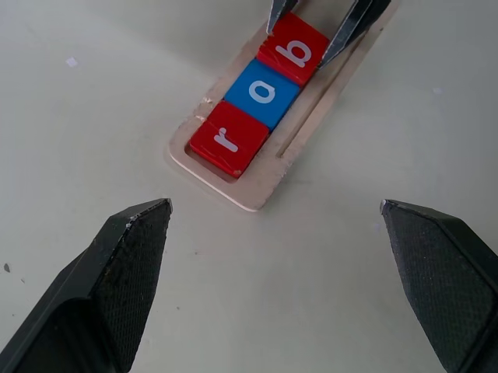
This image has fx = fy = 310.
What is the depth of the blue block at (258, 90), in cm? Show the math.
Physical size ≈ 3.1 cm
Opposite edges: (239, 77), (287, 110)
Apparent size = √((287 - 239)² + (110 - 77)²) = 58 px
Depth = focal length × physical size / apparent size = 310 × 3.1 / 58 = 16.6 cm
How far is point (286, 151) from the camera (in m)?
0.16
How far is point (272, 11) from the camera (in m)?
0.17
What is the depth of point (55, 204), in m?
0.15
